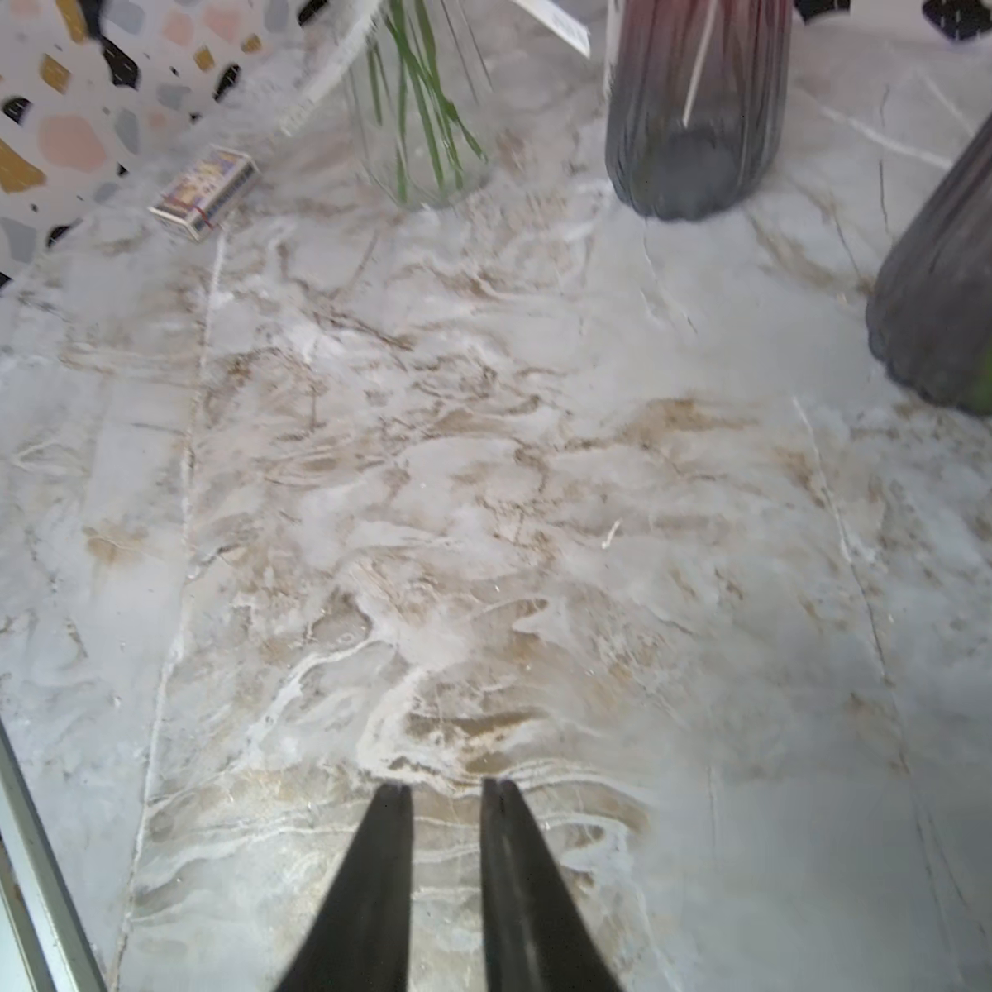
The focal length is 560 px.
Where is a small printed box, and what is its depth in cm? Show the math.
Position in the image: (202, 193)
Opposite edges: (174, 225), (233, 151)
Apparent size = √((233 - 174)² + (225 - 151)²) = 95 px
True size ≈ 9.0 cm
Distance from the camera = focal length × true size / apparent size = 560 × 9.0 / 95 = 53.1 cm
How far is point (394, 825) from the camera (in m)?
0.08
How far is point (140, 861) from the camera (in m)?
0.28
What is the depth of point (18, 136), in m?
0.56
